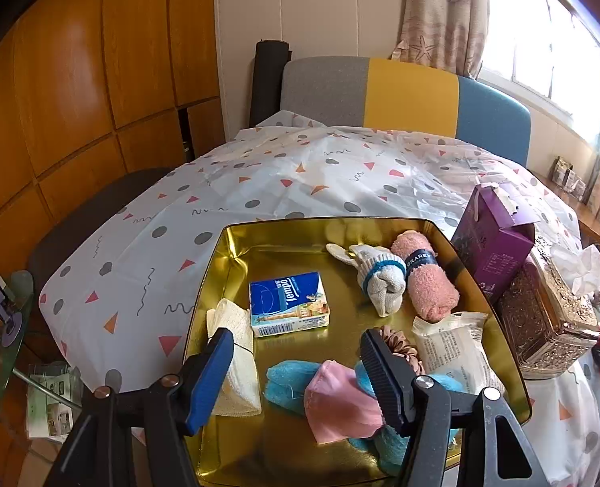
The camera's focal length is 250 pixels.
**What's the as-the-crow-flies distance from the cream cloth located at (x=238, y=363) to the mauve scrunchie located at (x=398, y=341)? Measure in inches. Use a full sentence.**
The Euclidean distance from the cream cloth located at (x=238, y=363) to the mauve scrunchie located at (x=398, y=341) measures 5.7 in.

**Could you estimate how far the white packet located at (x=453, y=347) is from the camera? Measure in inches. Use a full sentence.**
The white packet located at (x=453, y=347) is at a depth of 6.6 in.

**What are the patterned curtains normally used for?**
Covering a window

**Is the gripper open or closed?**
The gripper is open, with a wide gap between its two fingers.

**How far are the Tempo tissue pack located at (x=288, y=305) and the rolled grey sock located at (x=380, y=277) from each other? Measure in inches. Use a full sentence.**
In the real scene, the Tempo tissue pack located at (x=288, y=305) and the rolled grey sock located at (x=380, y=277) are separated by 3.5 in, point to point.

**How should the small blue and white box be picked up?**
Grip it gently by two opposite sides so the cardboard isn't crushed.

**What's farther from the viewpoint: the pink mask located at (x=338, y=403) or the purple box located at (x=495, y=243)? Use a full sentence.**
In terms of distance to the camera, between the pink mask located at (x=338, y=403) and the purple box located at (x=495, y=243) the larger belongs to the purple box.

